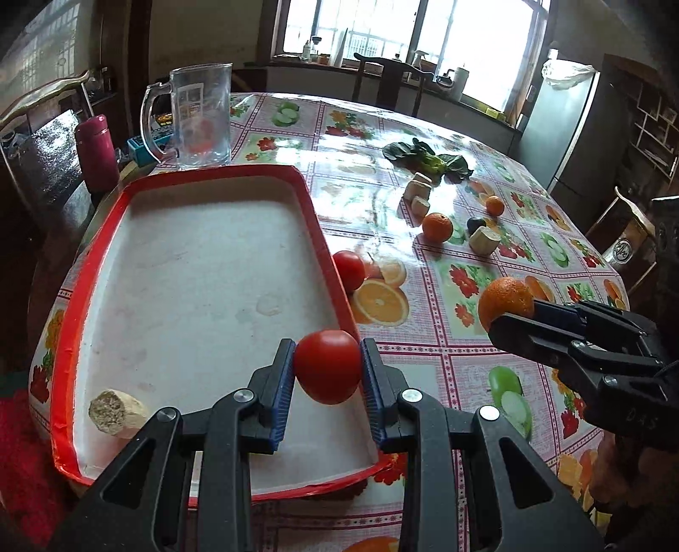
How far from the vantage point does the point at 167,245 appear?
0.212m

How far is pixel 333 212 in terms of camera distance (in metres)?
0.285

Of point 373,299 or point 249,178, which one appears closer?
point 373,299

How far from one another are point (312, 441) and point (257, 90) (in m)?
1.753

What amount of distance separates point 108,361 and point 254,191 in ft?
0.749

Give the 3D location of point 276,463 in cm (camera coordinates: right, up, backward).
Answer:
(-2.9, -10.7, -12.2)

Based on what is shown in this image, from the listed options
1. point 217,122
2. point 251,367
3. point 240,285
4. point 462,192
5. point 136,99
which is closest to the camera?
point 251,367

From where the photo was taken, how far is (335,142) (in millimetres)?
406

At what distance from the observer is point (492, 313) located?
114 millimetres

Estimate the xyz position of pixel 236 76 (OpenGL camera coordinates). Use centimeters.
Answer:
(-56.0, 125.5, -119.5)

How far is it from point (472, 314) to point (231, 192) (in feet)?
0.935

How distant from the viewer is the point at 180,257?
0.206m

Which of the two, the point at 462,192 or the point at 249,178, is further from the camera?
the point at 462,192

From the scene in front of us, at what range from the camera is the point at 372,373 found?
94 millimetres

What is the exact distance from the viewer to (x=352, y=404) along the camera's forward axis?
15.3cm

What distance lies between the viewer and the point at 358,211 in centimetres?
29.3

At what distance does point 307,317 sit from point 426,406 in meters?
0.129

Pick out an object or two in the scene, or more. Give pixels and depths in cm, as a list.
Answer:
- red-rimmed tray (312, 222): 22.9 cm
- red tomato (328, 366): 10.2 cm
- tablecloth (446, 361): 18.3 cm
